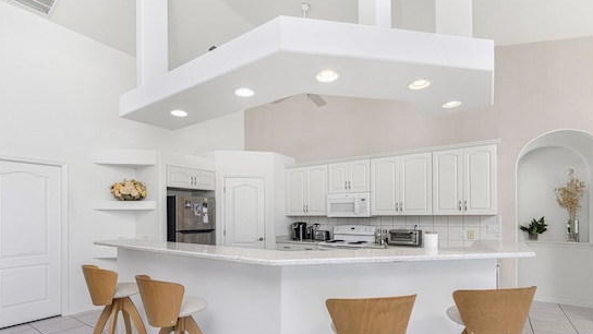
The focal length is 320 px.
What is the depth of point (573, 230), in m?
4.258
